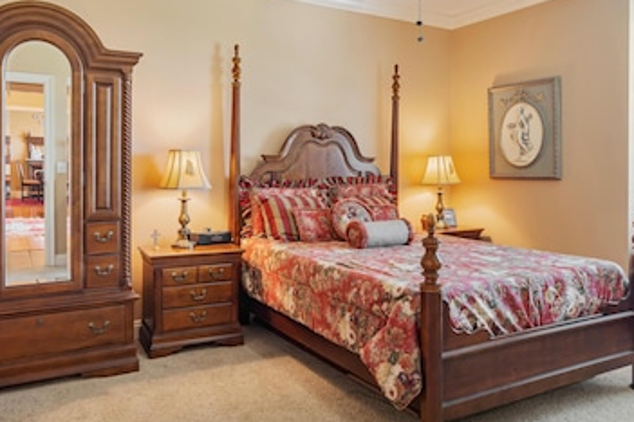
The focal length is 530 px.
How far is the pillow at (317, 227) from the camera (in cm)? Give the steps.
Edge pixels: (295, 225), (332, 225)
True span ≈ 27.9 cm
Span in the image = 332 - 295 = 37 px
Depth = focal length * true span / span in the image = 530 * 27.9 / 37 = 399.6 cm
